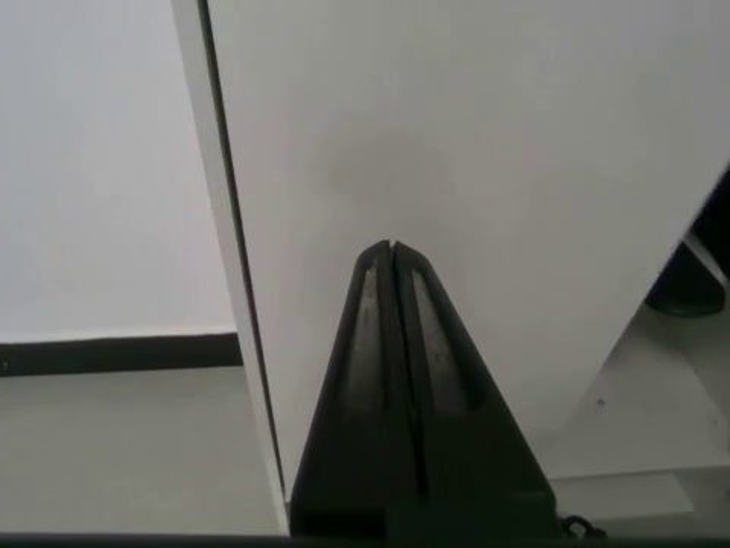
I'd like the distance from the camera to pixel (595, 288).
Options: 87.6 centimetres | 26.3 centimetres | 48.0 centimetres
26.3 centimetres
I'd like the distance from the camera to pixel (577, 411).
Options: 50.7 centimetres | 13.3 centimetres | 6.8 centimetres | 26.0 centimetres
50.7 centimetres
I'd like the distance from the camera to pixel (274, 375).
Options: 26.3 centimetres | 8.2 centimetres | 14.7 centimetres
26.3 centimetres
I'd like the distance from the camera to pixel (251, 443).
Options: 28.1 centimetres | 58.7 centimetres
58.7 centimetres
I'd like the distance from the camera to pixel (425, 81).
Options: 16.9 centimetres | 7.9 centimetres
16.9 centimetres
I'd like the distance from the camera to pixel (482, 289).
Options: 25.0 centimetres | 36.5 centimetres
25.0 centimetres
